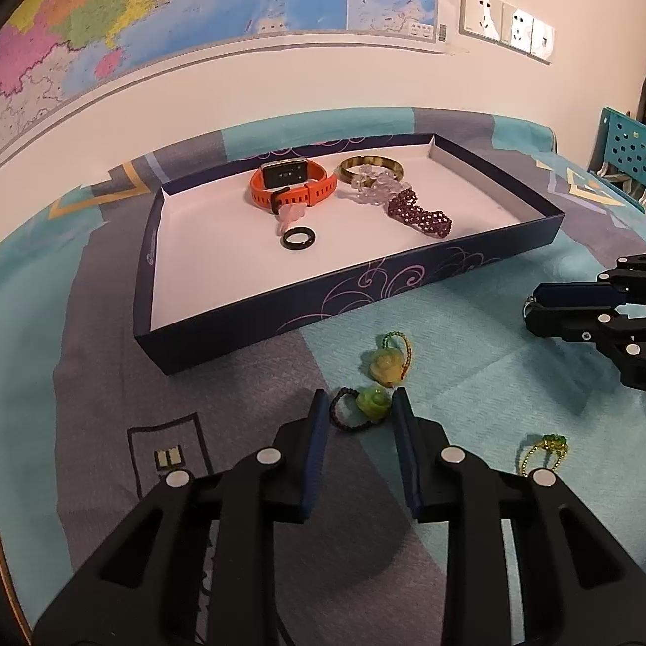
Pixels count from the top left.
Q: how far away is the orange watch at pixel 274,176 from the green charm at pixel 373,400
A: 219 mm
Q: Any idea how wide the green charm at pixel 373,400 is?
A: 15 mm
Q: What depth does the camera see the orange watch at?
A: 246 mm
